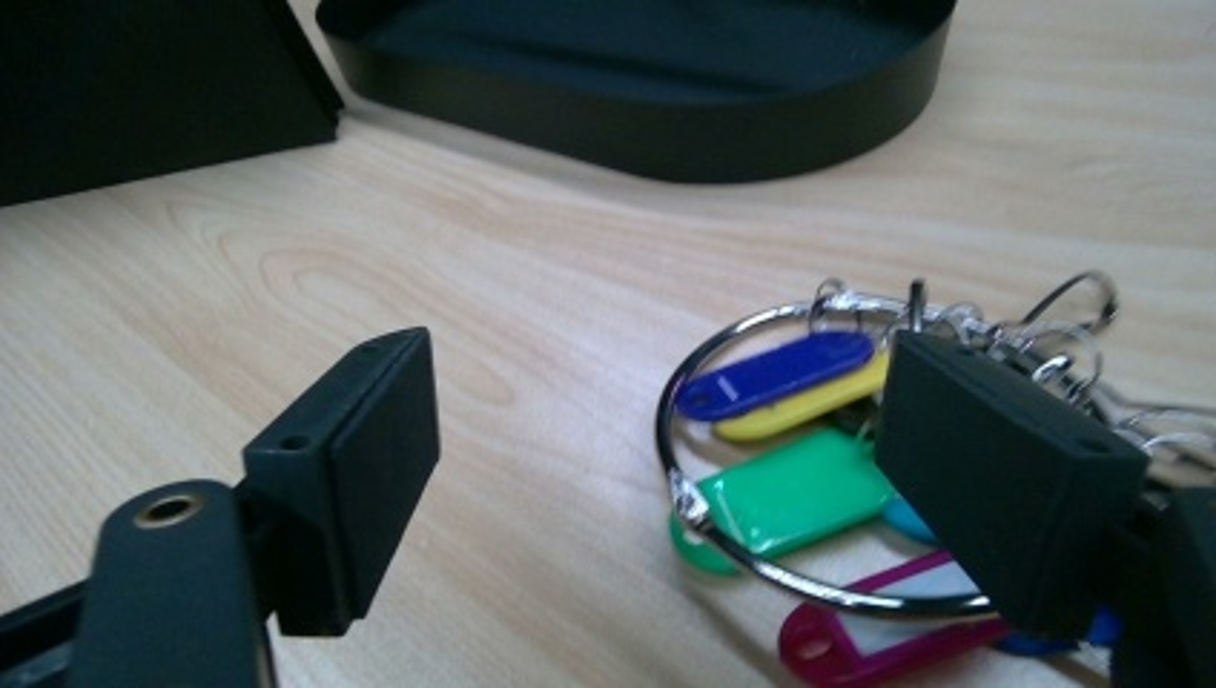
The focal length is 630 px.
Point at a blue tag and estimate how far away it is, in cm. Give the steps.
Position in the image: (761, 379)
Opposite edges: (681, 409), (870, 340)
Size in pixels = sqrt((870 - 681)^2 + (409 - 340)^2) = 201 px
True size: about 4.6 cm
Depth = focal length * true size / size in pixels = 630 * 4.6 / 201 = 14.4 cm
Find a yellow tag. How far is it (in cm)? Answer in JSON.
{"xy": [744, 428], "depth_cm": 13.3}
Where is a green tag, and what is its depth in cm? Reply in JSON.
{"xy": [787, 497], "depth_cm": 12.5}
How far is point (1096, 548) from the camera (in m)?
0.065
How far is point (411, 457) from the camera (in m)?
0.087
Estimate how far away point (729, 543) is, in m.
0.110
